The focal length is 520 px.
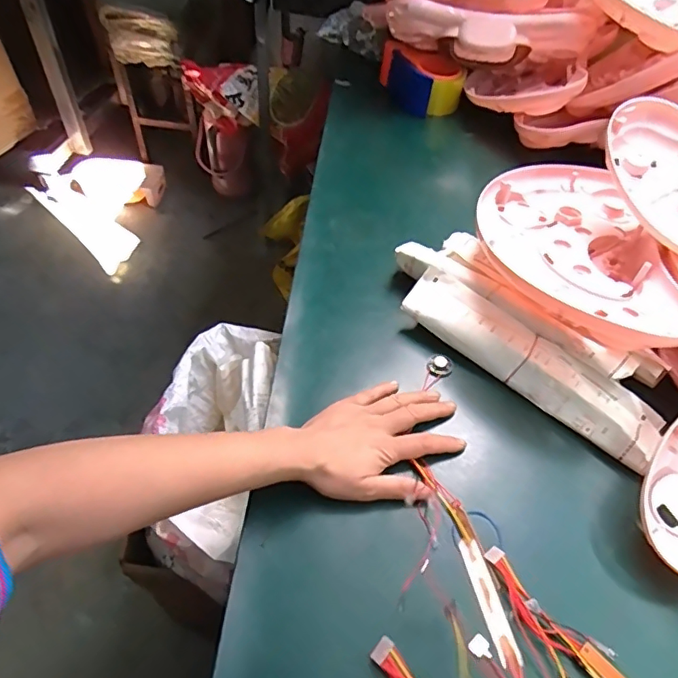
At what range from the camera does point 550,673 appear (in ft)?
1.28

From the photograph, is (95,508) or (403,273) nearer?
(95,508)

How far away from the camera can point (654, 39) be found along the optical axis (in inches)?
28.71

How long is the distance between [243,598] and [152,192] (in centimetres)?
176.9

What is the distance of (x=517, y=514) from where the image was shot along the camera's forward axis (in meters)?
0.49

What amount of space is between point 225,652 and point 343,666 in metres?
0.09

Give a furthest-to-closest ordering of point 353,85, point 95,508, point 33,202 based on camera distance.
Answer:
point 33,202, point 353,85, point 95,508

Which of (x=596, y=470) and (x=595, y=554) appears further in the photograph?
(x=596, y=470)

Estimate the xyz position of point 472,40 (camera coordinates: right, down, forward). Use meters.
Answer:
(0.224, -0.501, 0.878)

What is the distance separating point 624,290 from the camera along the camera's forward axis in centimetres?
55.6

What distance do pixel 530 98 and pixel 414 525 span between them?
72.4 cm

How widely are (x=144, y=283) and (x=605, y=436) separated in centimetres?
158.4

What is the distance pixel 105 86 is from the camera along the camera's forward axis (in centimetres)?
220.7

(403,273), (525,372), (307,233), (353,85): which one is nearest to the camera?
(525,372)

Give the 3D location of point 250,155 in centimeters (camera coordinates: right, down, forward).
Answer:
(-29.9, -62.0, 177.0)

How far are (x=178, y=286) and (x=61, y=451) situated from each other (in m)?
1.51

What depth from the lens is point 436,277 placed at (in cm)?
60.1

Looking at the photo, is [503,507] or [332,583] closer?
[332,583]

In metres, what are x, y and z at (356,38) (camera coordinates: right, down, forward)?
(0.037, -0.616, 1.077)

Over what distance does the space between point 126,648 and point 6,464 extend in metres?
0.92

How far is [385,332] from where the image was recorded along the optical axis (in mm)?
616

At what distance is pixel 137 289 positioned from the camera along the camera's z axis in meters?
1.76

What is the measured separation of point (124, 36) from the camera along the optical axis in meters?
1.70
